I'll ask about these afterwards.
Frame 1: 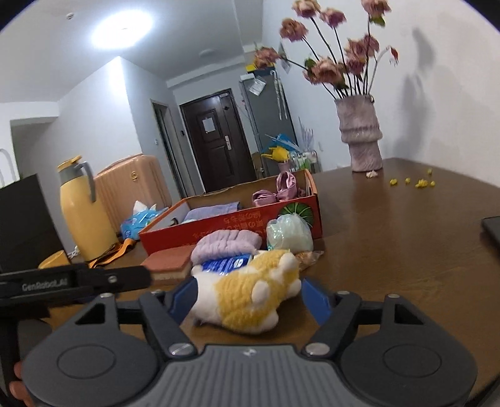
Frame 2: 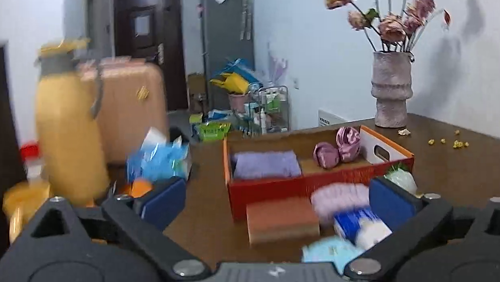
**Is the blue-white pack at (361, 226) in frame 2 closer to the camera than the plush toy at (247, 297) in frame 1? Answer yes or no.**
No.

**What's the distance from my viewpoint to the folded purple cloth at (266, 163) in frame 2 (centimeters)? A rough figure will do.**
62 cm.

